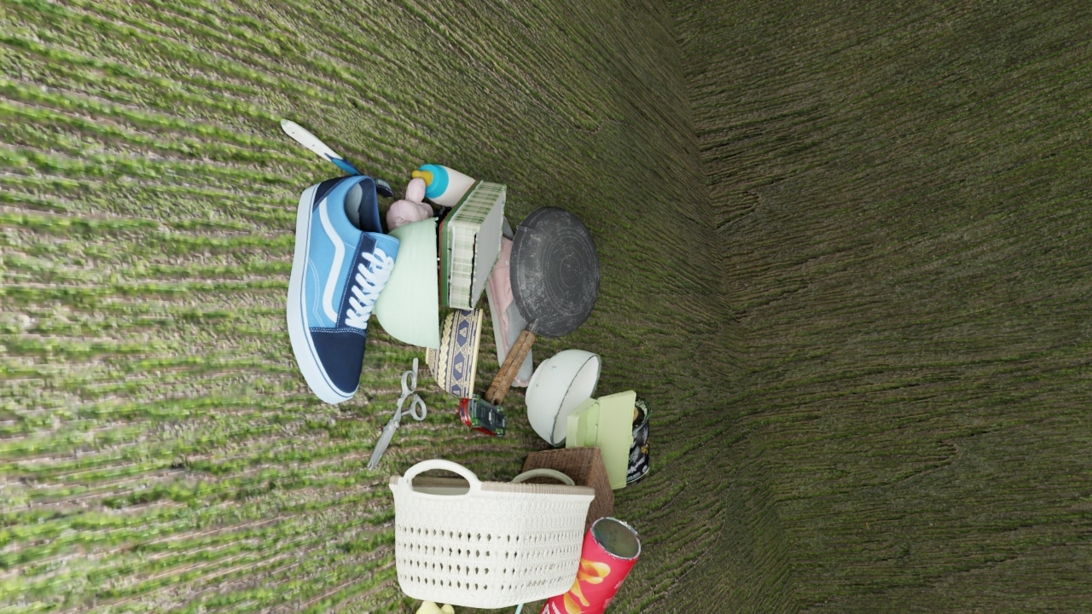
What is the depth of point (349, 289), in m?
0.757
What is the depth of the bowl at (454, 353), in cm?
97.3
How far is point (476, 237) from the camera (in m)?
0.987
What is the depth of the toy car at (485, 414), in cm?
104.0
